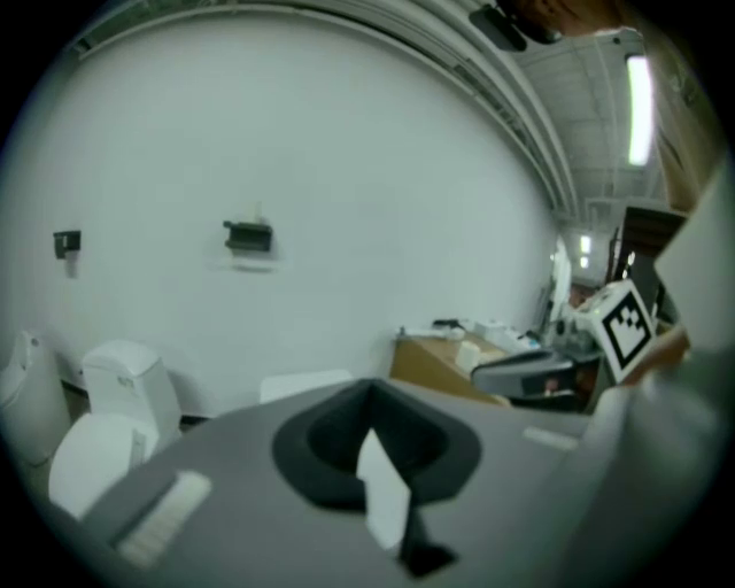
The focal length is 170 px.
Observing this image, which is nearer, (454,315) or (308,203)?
(308,203)

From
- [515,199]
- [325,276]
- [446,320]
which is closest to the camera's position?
[325,276]

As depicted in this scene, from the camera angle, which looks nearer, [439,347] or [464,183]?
[439,347]

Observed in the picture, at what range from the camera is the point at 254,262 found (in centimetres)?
62.2

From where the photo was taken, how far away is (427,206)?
909 mm

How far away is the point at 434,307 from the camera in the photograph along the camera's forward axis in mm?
1124

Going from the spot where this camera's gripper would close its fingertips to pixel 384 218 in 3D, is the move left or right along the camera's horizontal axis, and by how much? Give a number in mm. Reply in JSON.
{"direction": "right", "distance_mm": 63}

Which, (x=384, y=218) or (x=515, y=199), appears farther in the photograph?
(x=515, y=199)

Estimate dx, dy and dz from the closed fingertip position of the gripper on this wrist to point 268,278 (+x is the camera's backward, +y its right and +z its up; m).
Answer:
(-0.551, -0.434, 0.121)

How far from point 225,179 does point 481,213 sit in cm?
158.5

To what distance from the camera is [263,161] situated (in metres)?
0.528

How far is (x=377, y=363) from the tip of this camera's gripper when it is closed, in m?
0.992

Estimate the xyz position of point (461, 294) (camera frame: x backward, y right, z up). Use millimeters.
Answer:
(-1221, 690, 0)

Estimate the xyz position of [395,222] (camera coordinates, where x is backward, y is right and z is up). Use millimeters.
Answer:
(-848, 132, 375)

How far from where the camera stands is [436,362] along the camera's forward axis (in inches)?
28.95

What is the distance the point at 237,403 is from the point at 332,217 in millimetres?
1078

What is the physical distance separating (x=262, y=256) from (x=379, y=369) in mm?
907

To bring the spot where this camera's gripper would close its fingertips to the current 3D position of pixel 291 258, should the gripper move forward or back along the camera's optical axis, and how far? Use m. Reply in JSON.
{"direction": "forward", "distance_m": 0.574}

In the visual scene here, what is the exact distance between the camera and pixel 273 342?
72.9cm

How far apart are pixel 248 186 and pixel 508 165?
7.017ft

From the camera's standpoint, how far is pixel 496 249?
4.363 ft

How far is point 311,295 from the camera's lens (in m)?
0.759

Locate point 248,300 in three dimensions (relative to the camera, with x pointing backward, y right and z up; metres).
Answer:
(-0.643, -0.513, -0.024)

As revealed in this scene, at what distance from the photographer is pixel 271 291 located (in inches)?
26.69

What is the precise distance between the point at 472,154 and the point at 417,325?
52.89 inches

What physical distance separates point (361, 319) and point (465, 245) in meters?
0.908

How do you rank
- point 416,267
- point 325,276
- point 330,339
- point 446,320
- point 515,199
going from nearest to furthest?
point 325,276 < point 330,339 < point 416,267 < point 446,320 < point 515,199
